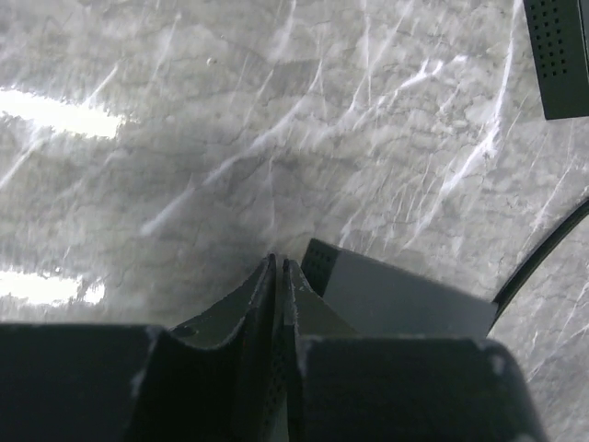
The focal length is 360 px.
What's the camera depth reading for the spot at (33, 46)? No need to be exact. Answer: around 11 cm
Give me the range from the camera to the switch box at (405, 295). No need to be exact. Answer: around 16 cm
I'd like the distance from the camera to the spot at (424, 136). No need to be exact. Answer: around 17 cm
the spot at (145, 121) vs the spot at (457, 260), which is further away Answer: the spot at (457, 260)
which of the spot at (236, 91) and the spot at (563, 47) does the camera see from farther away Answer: the spot at (563, 47)
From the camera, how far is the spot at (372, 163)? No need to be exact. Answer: around 16 cm
